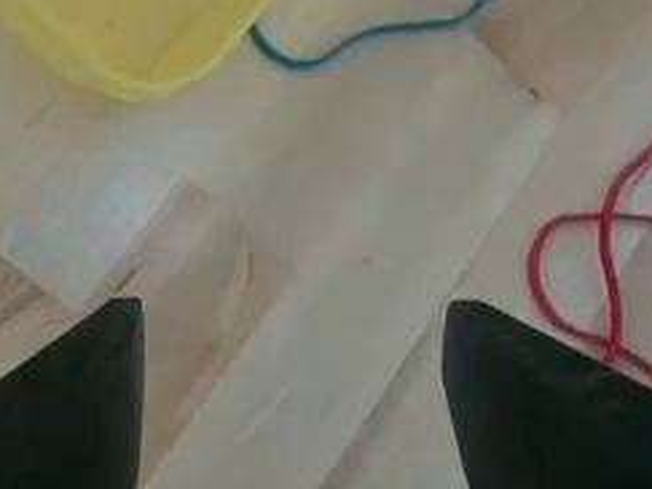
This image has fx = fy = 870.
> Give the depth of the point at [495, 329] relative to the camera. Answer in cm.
9.8 centimeters
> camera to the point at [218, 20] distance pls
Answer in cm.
24.5 centimeters
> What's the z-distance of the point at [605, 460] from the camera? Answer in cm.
7.4 centimeters
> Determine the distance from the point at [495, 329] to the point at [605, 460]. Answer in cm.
2.6 centimeters
